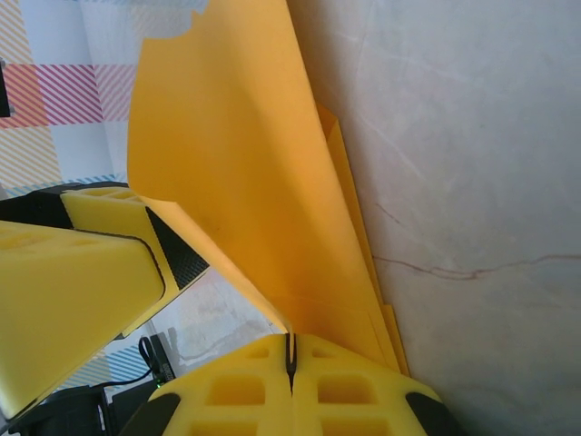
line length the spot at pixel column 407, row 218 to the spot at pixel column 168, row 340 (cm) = 40
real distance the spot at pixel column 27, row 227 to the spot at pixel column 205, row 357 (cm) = 17
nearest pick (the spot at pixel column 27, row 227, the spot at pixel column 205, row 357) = spot at pixel column 27, row 227
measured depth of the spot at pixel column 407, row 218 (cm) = 6
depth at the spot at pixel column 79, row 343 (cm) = 8
